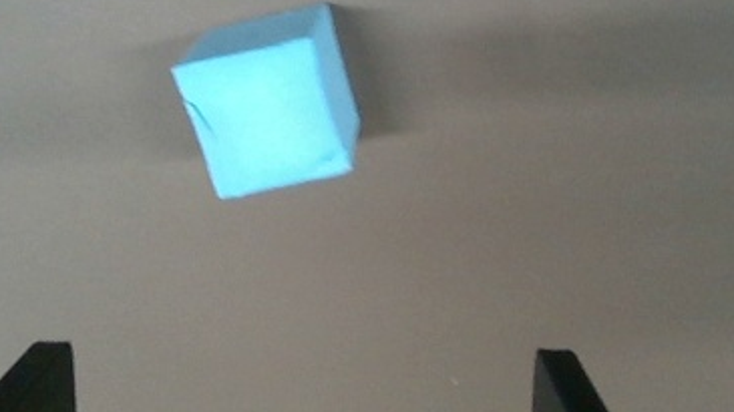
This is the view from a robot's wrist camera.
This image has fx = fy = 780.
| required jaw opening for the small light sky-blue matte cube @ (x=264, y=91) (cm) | 7.2 |
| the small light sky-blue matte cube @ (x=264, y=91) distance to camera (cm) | 31.6 |
